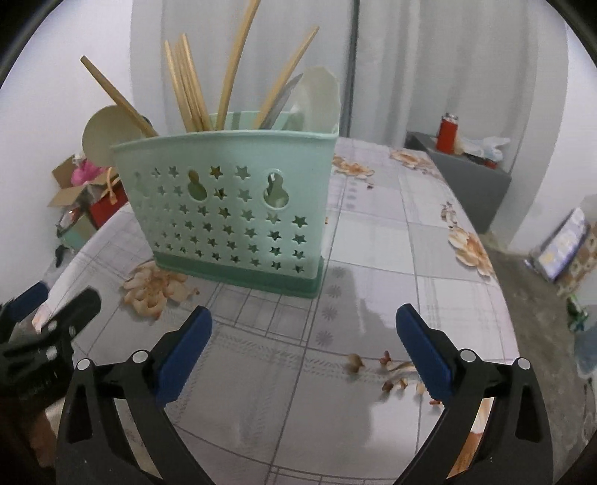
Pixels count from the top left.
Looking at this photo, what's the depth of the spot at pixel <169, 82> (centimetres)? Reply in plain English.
The spot at pixel <169, 82> is at a depth of 84.8 centimetres.
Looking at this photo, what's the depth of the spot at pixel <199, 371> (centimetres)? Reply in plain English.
The spot at pixel <199, 371> is at a depth of 14.3 centimetres.
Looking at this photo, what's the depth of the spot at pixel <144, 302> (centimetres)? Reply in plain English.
The spot at pixel <144, 302> is at a depth of 18.1 centimetres.
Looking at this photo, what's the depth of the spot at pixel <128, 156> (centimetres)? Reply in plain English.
The spot at pixel <128, 156> is at a depth of 12.7 centimetres.
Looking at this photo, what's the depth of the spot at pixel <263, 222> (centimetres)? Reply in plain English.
The spot at pixel <263, 222> is at a depth of 14.9 centimetres.
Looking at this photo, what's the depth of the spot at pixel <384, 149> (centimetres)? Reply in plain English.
The spot at pixel <384, 149> is at a depth of 52.7 centimetres.
